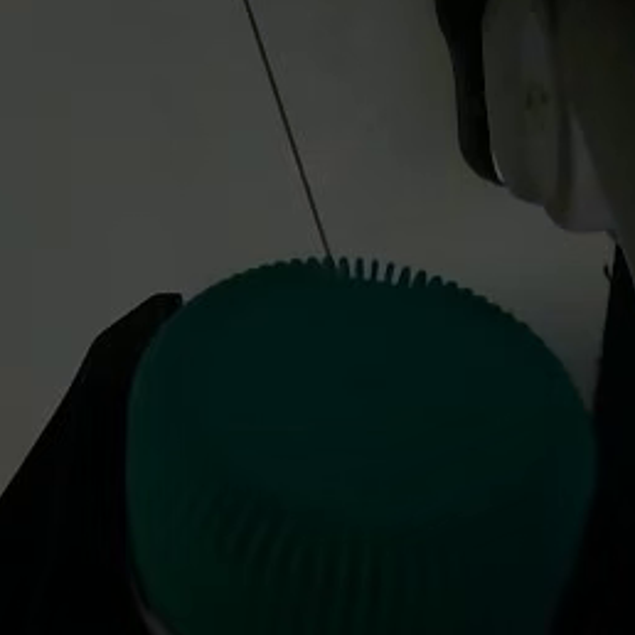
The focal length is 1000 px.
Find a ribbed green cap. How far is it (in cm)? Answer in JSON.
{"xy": [363, 456], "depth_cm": 6.7}
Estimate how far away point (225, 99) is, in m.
0.639
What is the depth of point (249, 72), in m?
0.633
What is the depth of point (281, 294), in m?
0.076
